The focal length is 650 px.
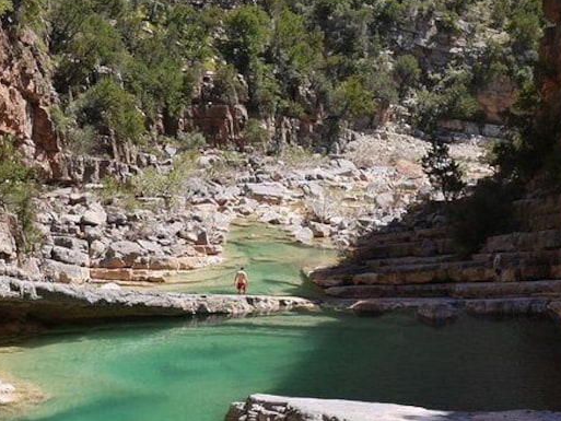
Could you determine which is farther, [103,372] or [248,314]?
[248,314]

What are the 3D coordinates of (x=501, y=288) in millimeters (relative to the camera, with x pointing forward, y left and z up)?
(19511, -6314, -2246)

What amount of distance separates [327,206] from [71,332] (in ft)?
85.6

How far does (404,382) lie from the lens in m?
12.5

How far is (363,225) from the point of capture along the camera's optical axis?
35.6 metres

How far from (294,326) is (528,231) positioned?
9.89 m

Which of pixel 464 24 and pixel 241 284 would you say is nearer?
pixel 241 284

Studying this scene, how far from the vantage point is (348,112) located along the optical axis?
63.2m

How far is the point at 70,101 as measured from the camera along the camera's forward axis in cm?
3906

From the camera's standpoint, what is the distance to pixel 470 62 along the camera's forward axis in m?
75.5

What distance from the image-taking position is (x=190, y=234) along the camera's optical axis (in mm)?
30659

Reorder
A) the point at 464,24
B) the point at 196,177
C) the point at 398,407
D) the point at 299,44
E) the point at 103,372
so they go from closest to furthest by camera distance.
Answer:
the point at 398,407, the point at 103,372, the point at 196,177, the point at 299,44, the point at 464,24

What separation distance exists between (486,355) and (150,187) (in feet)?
84.9

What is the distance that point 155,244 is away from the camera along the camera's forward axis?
27.8 m

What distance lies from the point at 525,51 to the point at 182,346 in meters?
63.6

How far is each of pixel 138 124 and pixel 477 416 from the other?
36279 mm

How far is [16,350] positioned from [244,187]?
2917 cm

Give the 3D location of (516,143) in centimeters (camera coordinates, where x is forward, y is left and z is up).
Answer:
(3400, -1168, 331)

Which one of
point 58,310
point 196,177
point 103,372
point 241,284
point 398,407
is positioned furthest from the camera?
point 196,177

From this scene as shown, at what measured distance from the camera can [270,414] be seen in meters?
7.55

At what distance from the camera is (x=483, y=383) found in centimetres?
1240

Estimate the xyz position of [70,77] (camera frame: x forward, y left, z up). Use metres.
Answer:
(40.65, 13.38, 8.52)

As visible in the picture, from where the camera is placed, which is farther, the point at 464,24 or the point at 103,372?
the point at 464,24
